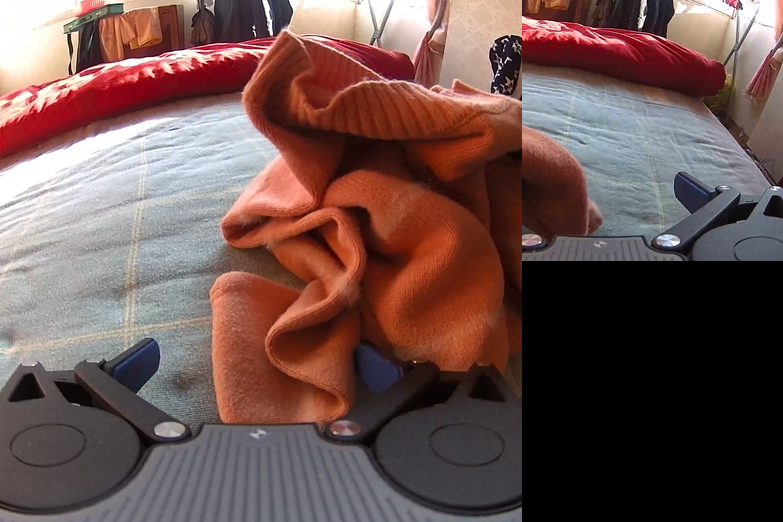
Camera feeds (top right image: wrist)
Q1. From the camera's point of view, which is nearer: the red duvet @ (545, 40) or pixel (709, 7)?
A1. red duvet @ (545, 40)

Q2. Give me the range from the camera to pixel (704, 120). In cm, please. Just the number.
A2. 70.7

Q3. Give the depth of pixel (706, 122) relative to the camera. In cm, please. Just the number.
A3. 70.2

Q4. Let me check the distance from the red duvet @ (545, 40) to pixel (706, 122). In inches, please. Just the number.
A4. 22.2

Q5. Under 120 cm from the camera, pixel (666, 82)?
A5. yes

